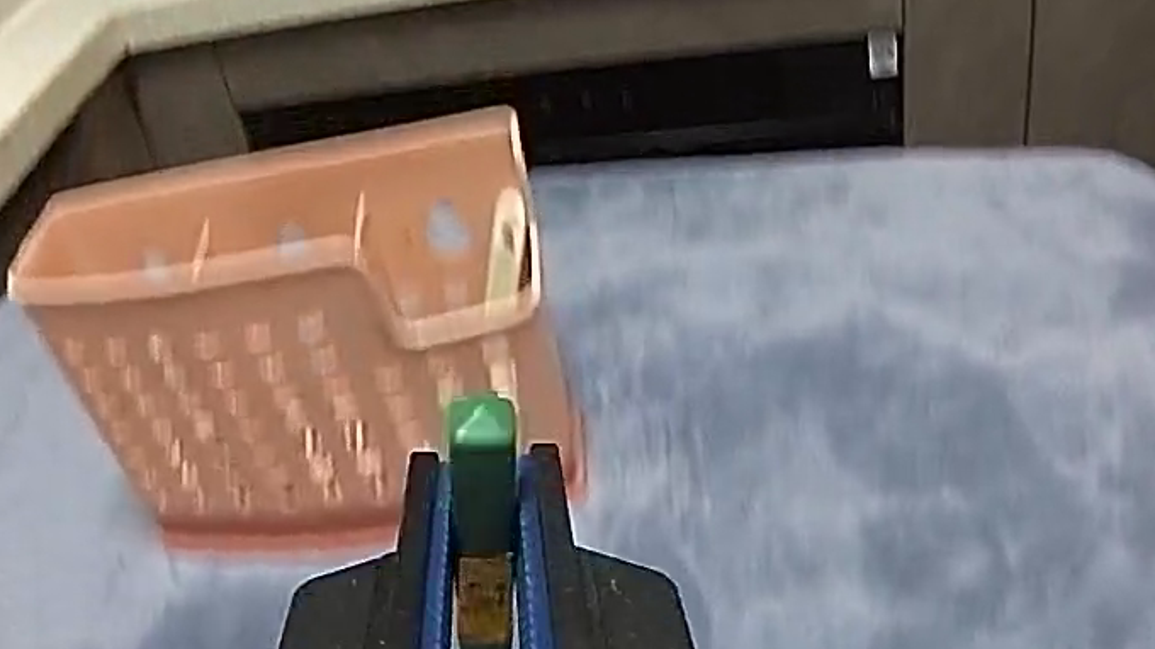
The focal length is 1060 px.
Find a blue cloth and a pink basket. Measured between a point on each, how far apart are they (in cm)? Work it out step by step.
Blue cloth: pixel (967, 452), depth ≈ 37.0 cm
Pink basket: pixel (269, 330), depth ≈ 34.9 cm
Gap across the image ≈ 26.4 cm
Depth gap = 37.0 − 34.9 = 2.1 cm
Total distance = √(gap across the image² + depth gap²) = √(26.4² + 2.1²) = 26.5 cm
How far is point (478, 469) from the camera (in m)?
0.11
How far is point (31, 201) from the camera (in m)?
0.76
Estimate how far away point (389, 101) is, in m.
0.93
